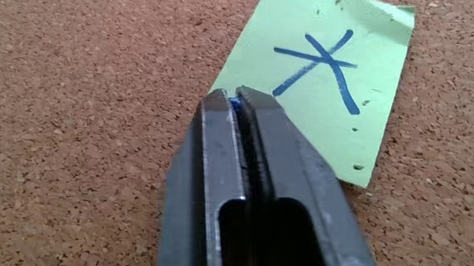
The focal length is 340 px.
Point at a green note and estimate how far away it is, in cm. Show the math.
Position in the image: (323, 50)
Edge pixels: (232, 50), (393, 98)
Size in pixels = √((393 - 232)² + (98 - 50)²) = 168 px
Real size ≈ 5.3 cm
Distance = focal length × real size / size in pixels = 340 × 5.3 / 168 = 10.7 cm
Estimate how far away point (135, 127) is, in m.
0.11
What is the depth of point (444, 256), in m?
0.08
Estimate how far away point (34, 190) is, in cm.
9.6
